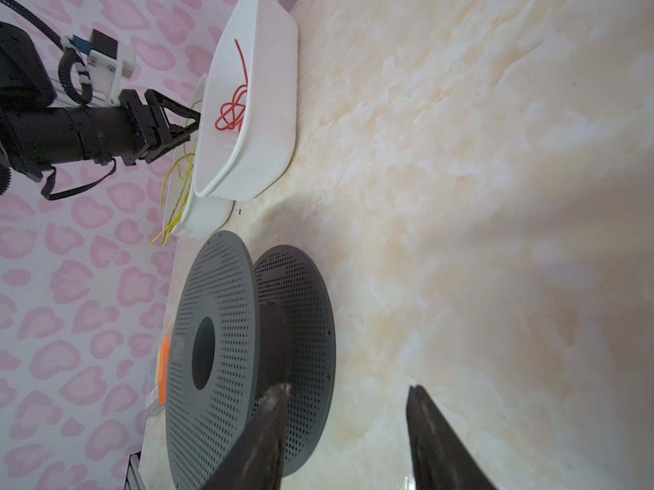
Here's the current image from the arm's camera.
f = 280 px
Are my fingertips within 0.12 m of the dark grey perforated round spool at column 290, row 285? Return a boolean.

False

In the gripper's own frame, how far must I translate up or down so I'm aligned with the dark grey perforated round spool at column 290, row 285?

Down by 0.066 m

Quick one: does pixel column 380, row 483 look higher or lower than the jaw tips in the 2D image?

Lower

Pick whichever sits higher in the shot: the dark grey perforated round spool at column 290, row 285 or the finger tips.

The dark grey perforated round spool at column 290, row 285

